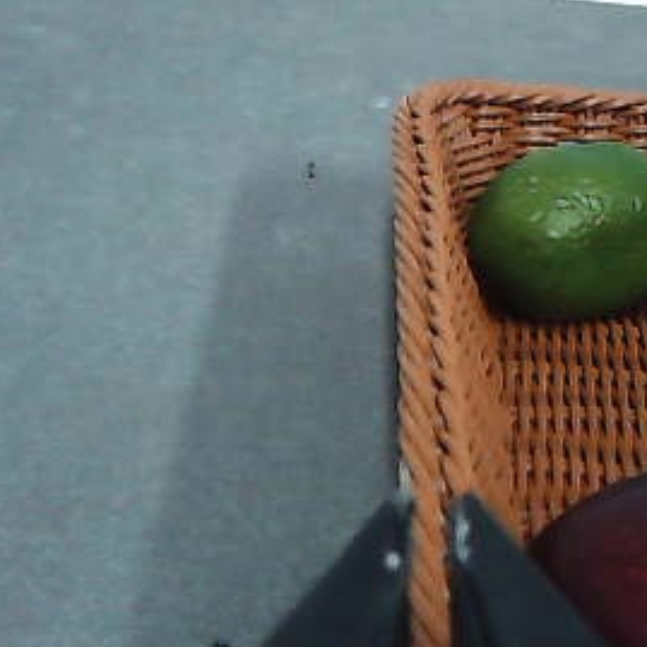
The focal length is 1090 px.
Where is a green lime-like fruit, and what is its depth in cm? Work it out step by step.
Position in the image: (580, 227)
Endpoints: (578, 143), (578, 318)
Span in pixels = 318 - 143 = 175 px
Real span ~ 5.7 cm
Depth = focal length * real span / span in pixels = 1090 * 5.7 / 175 = 35.5 cm
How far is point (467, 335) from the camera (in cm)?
29.4
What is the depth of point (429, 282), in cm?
28.3
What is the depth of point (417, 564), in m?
0.198
